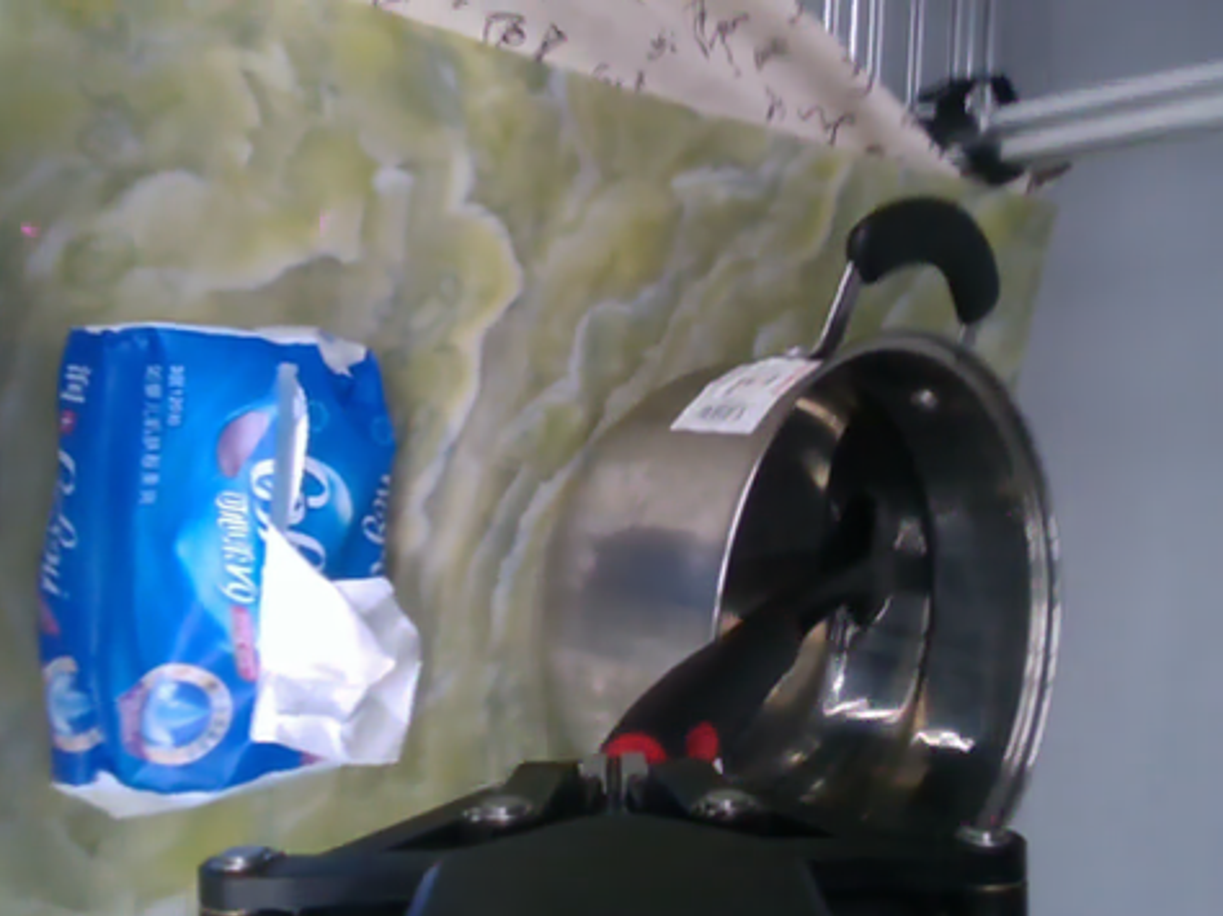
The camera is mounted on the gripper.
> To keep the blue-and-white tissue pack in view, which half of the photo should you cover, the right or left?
right
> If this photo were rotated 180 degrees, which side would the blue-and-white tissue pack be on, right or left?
right
